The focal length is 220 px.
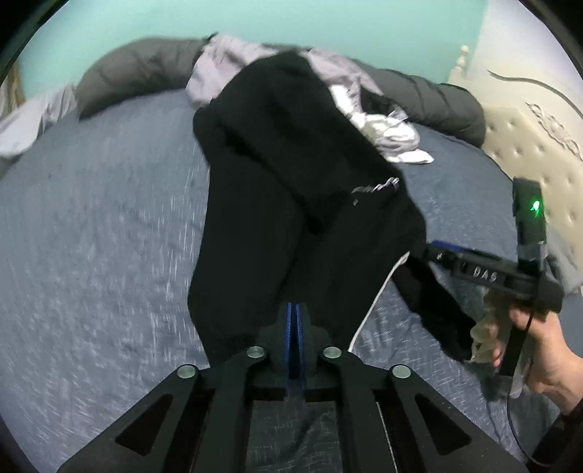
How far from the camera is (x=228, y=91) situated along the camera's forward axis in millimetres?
251

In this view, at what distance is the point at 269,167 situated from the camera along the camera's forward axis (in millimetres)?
215

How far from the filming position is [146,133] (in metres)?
0.339

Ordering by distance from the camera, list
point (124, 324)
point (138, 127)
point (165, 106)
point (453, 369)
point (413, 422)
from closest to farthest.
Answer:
point (413, 422), point (124, 324), point (453, 369), point (138, 127), point (165, 106)

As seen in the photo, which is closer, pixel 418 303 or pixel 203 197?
pixel 418 303

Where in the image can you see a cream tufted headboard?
(539,153)

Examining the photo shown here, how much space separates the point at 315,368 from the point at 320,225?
15.1 centimetres

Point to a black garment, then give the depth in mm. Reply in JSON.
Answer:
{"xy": [292, 182], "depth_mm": 208}

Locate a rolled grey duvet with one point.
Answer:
[139, 69]

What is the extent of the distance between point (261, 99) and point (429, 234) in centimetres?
29.6

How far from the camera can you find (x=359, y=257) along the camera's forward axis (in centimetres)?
19.5

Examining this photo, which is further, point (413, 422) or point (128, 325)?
point (128, 325)

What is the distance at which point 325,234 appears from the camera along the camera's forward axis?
20.3cm

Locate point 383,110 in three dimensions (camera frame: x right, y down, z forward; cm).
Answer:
(25.0, -37.9, 49.8)

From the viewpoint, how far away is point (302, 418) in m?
0.138

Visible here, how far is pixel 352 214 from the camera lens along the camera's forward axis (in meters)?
0.212

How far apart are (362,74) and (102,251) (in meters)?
0.837

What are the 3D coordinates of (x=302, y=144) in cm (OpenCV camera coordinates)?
(1.1, -10.5, 21.2)

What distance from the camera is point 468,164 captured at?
57.2 centimetres

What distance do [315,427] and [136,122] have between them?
63.3 cm
